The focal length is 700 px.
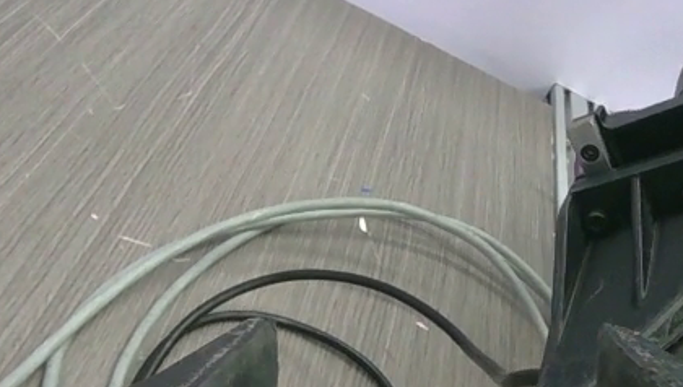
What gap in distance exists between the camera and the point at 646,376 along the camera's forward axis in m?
0.103

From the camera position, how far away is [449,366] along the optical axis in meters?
0.410

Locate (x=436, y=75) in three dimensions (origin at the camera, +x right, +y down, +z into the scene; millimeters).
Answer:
(91, -109, 662)

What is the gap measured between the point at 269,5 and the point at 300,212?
25.2 cm

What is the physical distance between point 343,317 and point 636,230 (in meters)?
0.245

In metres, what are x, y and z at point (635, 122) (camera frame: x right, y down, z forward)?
(0.090, -0.022, 0.206)

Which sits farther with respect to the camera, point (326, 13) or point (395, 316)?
point (326, 13)

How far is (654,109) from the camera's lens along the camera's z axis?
207mm

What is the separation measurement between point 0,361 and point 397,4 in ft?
1.678

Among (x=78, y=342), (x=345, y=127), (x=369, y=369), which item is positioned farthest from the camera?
(x=345, y=127)

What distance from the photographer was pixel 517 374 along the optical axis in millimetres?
403

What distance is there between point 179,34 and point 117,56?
59 mm

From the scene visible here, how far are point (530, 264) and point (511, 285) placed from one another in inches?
1.53

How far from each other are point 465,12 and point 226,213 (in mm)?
379

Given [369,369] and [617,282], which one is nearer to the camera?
[617,282]

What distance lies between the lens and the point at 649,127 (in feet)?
0.674

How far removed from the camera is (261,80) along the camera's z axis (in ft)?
1.811

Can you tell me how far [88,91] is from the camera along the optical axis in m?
0.472

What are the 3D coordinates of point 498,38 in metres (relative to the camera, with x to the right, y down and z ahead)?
(0.160, -0.156, 0.709)

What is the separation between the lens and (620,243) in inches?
7.75

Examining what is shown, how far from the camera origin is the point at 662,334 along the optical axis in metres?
0.156

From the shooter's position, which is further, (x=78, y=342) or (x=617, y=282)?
(x=78, y=342)

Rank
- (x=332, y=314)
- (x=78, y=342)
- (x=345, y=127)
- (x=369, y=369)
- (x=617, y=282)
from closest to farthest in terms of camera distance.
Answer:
(x=617, y=282)
(x=78, y=342)
(x=369, y=369)
(x=332, y=314)
(x=345, y=127)
